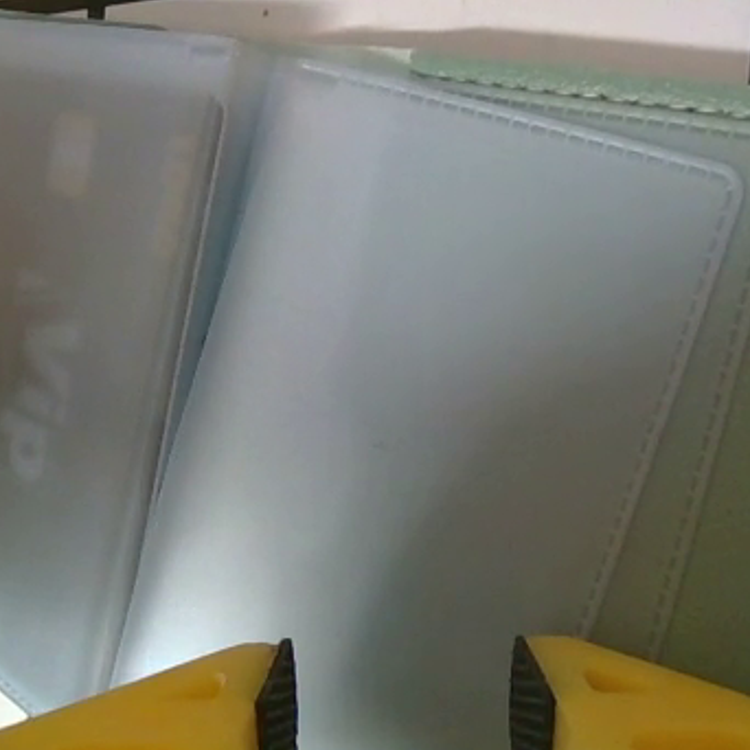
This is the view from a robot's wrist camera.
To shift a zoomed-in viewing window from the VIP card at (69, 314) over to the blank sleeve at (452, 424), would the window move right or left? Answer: Right
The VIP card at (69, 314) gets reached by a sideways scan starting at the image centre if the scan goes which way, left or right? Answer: Left
